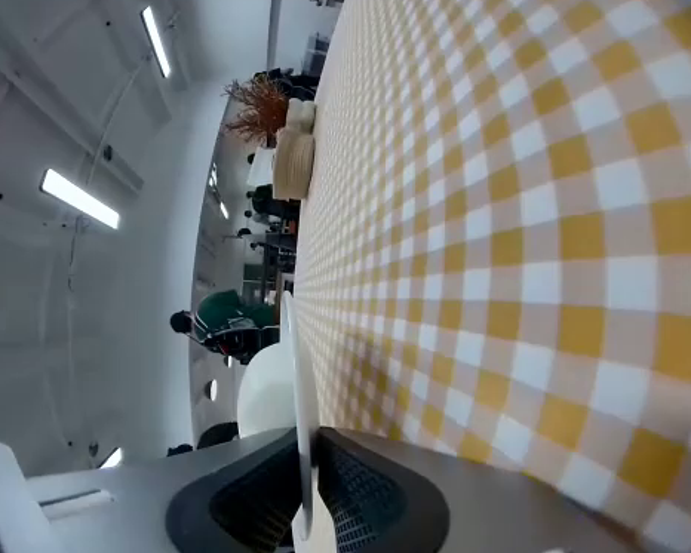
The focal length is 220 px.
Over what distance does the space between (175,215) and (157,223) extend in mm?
340

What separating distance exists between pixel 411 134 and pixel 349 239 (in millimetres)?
107

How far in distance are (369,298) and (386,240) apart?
3.9 centimetres

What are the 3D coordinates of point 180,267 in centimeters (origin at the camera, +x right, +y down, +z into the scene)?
(-265.5, -23.3, 307.9)

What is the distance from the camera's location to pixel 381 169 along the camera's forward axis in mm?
150

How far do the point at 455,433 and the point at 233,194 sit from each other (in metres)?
5.959

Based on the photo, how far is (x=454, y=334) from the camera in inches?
2.91

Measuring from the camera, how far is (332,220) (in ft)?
0.910

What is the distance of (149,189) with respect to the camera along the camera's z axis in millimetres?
3035

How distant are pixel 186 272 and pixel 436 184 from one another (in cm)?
397.6

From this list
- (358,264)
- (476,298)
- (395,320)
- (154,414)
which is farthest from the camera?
(154,414)

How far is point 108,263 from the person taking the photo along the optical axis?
2.553 meters

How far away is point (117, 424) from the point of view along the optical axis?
2.119 meters

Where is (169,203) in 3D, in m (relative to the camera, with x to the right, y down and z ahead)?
(-2.935, -1.373, 3.147)

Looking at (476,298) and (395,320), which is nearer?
(476,298)

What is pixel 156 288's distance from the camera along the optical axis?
288.6 cm

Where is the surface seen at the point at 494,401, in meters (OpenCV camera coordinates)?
(0.044, 0.033, 0.052)

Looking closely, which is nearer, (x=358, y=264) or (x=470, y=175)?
(x=470, y=175)

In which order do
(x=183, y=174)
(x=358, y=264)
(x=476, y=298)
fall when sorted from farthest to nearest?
(x=183, y=174) > (x=358, y=264) > (x=476, y=298)

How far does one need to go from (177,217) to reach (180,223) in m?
0.129

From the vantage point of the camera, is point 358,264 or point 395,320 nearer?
point 395,320

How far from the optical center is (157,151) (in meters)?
3.147

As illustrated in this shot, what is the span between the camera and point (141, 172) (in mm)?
2973
